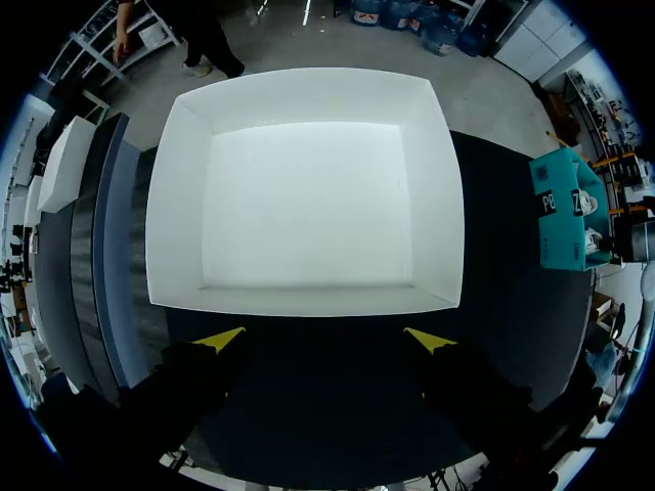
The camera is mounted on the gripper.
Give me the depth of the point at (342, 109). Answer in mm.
around 311 millimeters
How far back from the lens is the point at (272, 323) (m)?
around 0.347 meters
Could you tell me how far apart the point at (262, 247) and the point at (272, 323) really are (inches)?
around 5.2 inches
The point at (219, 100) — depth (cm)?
around 24.8 centimeters
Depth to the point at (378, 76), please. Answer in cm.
around 21.7 centimeters
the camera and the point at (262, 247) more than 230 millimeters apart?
yes
